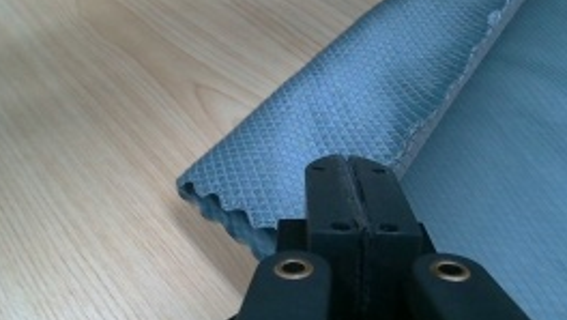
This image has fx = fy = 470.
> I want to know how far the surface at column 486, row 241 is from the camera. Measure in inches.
6 in
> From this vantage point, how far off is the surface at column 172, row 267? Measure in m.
0.16 m
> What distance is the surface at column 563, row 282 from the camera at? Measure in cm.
14 cm
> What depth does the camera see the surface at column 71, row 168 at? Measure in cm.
19 cm
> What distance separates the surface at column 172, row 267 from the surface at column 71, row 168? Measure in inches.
3 in
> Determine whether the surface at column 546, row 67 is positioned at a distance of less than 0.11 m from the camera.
No
